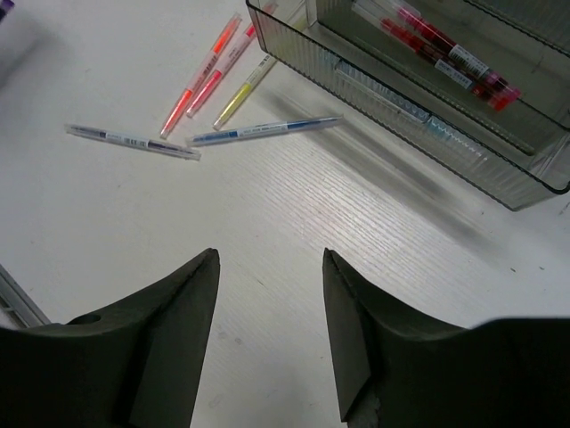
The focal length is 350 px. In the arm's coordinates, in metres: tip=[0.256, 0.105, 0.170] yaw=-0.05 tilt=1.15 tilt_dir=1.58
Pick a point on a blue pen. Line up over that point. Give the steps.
Blue pen: pixel (280, 128)
Where the gripper would land: (299, 285)
Gap right in the image ≈ -0.017 m
Gap up in the image ≈ 0.143 m
Image right, in the arm's axes = (cos(yaw), sin(yaw)) = (cos(-0.05), sin(-0.05)) = (0.999, -0.050)
Image up, in the arm's axes = (-sin(yaw), cos(yaw)) = (0.050, 0.999)
Move = gap right * image right + gap up * image up = -0.017 * (0.999, -0.050) + 0.143 * (0.050, 0.999) = (-0.010, 0.144) m
New position = tip + move = (0.256, 0.105) + (-0.010, 0.144) = (0.246, 0.249) m
Length of the move = sqrt((-0.010)^2 + 0.144^2) = 0.144 m
Lined up before moving (within 0.02 m)? 0.144 >= 0.02, so no
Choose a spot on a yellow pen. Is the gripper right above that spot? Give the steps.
Yellow pen: pixel (240, 100)
Where the gripper would land: (299, 285)
Gap right in the image ≈ -0.057 m
Gap up in the image ≈ 0.178 m
Image right, in the arm's axes = (cos(yaw), sin(yaw)) = (cos(-0.05), sin(-0.05)) = (0.999, -0.050)
Image up, in the arm's axes = (-sin(yaw), cos(yaw)) = (0.050, 0.999)
Move = gap right * image right + gap up * image up = -0.057 * (0.999, -0.050) + 0.178 * (0.050, 0.999) = (-0.048, 0.181) m
New position = tip + move = (0.256, 0.105) + (-0.048, 0.181) = (0.208, 0.286) m
Length of the move = sqrt((-0.048)^2 + 0.181^2) = 0.187 m
Lined up (within 0.02 m)? 0.187 >= 0.02, so no
